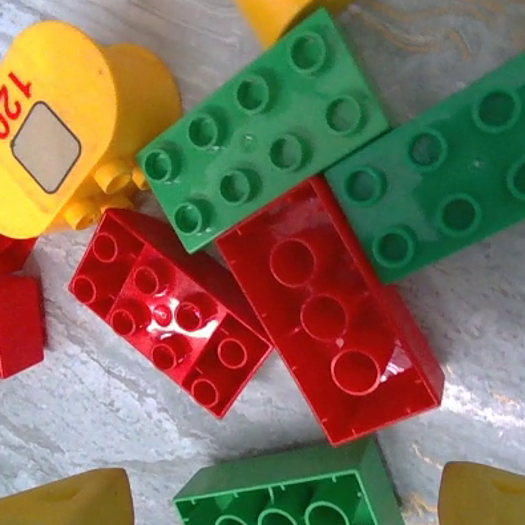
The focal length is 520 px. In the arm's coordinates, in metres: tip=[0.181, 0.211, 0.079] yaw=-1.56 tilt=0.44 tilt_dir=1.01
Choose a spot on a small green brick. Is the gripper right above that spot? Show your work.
Small green brick: pixel (290, 513)
Going straight down, the gripper lands at: (349, 397)
Offset right in the image ≈ -0.018 m
Offset up in the image ≈ -0.040 m
Image right, in the arm's axes = (cos(yaw), sin(yaw)) = (cos(-1.56), sin(-1.56)) = (0.011, -1.000)
Image up, in the arm's axes = (-sin(yaw), cos(yaw)) = (1.000, 0.011)
Move = offset right × image right + offset up × image up = -0.018 × (0.011, -1.000) + (-0.040) × (1.000, 0.011) = (-0.040, 0.018) m
Goal = tip + move = (0.181, 0.211) + (-0.040, 0.018) = (0.141, 0.229) m
Length of the move = √((-0.040)² + 0.018²) = 0.044 m
Lined up (within 0.02 m)? 0.044 ≥ 0.02, so no
